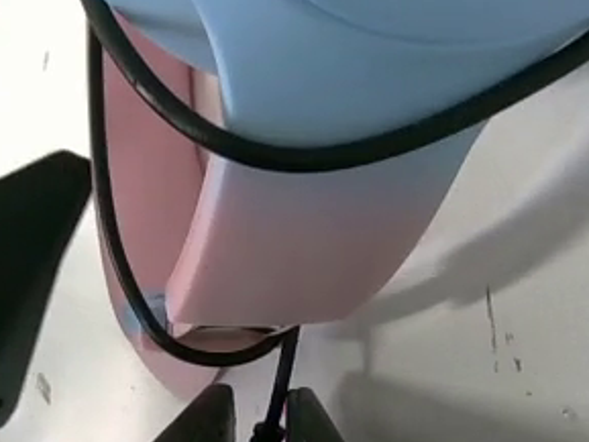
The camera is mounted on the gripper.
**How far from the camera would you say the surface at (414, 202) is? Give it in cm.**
9.7 centimeters

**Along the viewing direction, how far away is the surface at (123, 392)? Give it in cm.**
27.3 centimeters

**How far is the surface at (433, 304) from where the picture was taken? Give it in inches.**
5.0 inches

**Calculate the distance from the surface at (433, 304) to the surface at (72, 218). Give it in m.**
0.121 meters

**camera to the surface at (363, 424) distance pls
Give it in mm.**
141 millimeters

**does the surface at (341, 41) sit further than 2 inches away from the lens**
Yes

